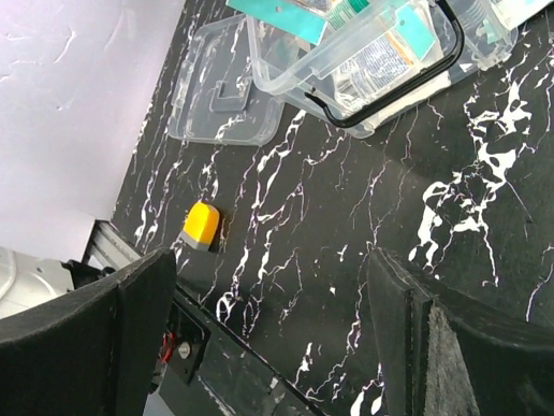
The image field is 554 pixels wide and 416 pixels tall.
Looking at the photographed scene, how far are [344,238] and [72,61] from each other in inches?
21.92

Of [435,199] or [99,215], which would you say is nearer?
[435,199]

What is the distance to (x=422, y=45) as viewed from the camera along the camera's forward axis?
279 mm

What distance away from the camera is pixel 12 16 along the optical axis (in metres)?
0.622

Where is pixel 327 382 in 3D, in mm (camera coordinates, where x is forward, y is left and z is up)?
(360, -44, -149)

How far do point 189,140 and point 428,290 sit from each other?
0.552m

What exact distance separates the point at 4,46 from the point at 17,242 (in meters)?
0.308

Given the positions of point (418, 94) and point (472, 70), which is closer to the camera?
point (472, 70)

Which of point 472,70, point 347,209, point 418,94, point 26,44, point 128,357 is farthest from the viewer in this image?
point 26,44

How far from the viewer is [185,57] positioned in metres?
0.685

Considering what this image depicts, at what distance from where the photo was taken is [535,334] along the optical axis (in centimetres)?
6.9

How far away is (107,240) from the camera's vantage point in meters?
0.754

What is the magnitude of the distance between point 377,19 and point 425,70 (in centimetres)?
4.9

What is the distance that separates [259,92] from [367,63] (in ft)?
0.815

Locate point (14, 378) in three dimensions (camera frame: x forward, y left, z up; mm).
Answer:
(62, 38, -25)

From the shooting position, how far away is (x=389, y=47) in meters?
0.278

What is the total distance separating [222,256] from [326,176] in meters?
0.170

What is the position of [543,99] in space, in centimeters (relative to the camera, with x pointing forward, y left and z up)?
(28.2, -18.5, 7.5)

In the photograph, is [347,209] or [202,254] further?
[202,254]

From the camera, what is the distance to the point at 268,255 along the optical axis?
0.446 metres

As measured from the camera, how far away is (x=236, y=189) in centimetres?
51.0

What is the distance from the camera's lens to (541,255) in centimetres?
26.4

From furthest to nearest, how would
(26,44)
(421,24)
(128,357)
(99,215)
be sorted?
1. (99,215)
2. (26,44)
3. (421,24)
4. (128,357)
